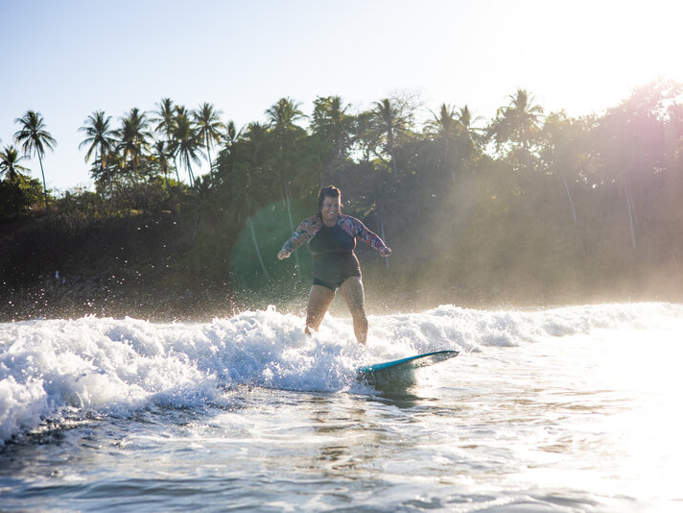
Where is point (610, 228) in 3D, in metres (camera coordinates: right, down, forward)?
(18.88, -1.99, 37.27)

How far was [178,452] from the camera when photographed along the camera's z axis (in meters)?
3.09

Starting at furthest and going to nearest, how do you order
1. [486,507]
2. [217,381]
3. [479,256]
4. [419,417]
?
[479,256] > [217,381] > [419,417] > [486,507]

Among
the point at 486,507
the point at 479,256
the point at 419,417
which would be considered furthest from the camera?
the point at 479,256

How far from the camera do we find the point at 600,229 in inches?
1476

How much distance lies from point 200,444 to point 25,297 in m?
55.8

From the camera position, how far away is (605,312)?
14.7 m

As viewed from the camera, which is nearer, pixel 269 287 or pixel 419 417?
pixel 419 417

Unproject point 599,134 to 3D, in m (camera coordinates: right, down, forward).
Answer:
(17.74, -8.42, 36.59)

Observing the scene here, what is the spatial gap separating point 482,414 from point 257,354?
2.74 metres

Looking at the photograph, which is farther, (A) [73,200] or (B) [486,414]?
(A) [73,200]

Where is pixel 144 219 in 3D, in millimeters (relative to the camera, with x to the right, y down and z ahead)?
(-19170, -3595, 51918)

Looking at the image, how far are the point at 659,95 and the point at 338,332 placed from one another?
37188 mm

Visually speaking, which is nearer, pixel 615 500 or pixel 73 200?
pixel 615 500

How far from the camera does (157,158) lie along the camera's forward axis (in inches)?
2214

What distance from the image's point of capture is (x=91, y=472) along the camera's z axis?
2700mm

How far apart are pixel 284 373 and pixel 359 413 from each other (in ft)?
5.00

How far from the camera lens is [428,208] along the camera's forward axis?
39996mm

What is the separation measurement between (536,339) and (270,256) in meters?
33.5

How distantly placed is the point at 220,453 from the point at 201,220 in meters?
41.9

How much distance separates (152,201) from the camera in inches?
2099

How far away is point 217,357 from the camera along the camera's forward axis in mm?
5656

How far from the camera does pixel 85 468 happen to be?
2.76 m
